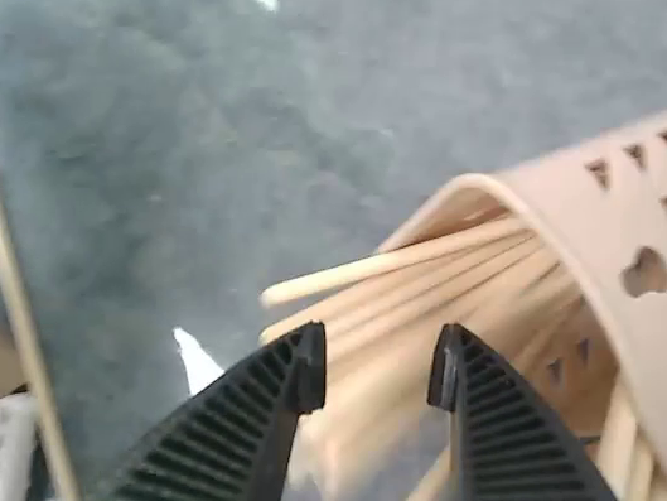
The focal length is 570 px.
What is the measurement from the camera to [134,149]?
0.903 feet

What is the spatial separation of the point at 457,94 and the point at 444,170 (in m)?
0.04

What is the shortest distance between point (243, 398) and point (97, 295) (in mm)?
184

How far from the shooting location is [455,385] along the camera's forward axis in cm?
11.3

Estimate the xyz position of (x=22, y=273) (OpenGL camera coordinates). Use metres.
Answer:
(-0.142, -0.010, -0.271)

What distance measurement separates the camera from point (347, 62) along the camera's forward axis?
0.27 m

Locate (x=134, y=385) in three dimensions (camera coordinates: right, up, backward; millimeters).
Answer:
(-87, -59, -257)

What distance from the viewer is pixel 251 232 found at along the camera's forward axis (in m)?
0.26

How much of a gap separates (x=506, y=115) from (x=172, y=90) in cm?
15.9

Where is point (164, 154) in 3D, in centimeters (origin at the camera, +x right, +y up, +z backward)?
(-7.9, 4.5, -27.3)

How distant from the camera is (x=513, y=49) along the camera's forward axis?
0.27 metres

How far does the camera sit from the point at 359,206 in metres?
0.26

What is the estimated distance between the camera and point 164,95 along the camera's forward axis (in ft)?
0.91

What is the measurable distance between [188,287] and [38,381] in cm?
7.5

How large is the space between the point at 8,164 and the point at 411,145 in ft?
0.63

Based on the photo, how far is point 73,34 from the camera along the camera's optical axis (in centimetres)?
28.8

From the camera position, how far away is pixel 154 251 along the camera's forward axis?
0.873ft

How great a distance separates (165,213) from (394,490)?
15.9 cm
